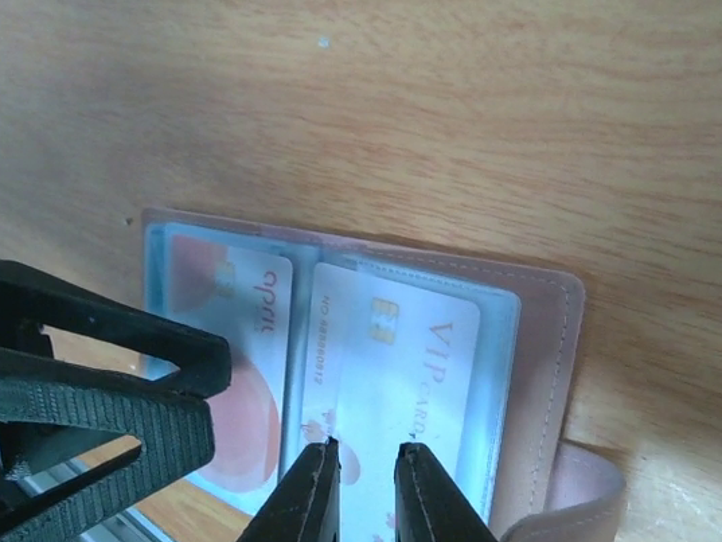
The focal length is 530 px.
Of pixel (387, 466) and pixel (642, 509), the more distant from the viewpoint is pixel (387, 466).
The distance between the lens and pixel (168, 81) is 19.3 cm.
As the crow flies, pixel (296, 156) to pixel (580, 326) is 9.5 cm.
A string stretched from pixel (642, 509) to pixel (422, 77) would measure 11.7 cm.
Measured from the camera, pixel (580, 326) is 12.2 cm away.
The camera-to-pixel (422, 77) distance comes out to 13.8 cm.
